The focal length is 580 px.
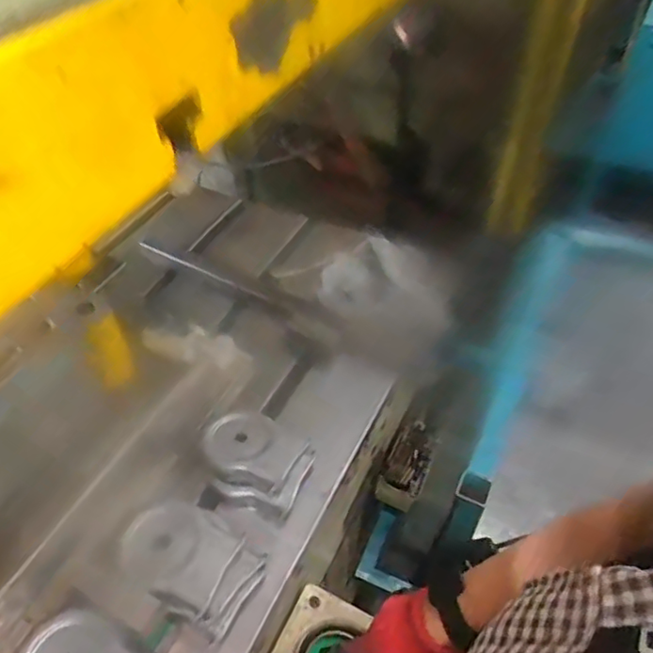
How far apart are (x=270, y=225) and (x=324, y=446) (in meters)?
0.504

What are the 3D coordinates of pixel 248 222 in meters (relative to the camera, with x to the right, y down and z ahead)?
(-0.161, -0.215, 1.211)

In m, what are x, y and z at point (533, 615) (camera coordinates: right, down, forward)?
(0.105, 0.146, 0.295)

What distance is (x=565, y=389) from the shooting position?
1.212 m

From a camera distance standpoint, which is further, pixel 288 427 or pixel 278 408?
pixel 278 408

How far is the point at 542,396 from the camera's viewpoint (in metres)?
1.229

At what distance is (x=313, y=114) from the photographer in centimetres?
88.9

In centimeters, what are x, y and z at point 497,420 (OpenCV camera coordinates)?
(36.6, 20.1, 126.1)

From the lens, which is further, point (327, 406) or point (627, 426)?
point (627, 426)

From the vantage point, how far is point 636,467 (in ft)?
4.108

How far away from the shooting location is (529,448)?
127.5 centimetres

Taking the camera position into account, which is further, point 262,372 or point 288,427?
point 262,372

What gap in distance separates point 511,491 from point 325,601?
75.6 cm

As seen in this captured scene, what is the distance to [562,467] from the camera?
1280mm

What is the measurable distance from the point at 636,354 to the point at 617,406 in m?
0.143

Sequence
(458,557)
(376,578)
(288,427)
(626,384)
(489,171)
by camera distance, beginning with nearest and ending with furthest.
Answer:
(458,557) < (288,427) < (489,171) < (376,578) < (626,384)

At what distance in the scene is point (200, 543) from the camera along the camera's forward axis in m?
0.604

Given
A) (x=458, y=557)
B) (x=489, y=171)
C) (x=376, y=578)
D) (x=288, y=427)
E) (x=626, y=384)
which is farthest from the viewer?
(x=626, y=384)

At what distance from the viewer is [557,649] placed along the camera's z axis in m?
0.267

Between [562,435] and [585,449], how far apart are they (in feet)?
0.199

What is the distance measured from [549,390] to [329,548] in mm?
620

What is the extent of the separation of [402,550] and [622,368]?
1.016m

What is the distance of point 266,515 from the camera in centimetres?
66.3
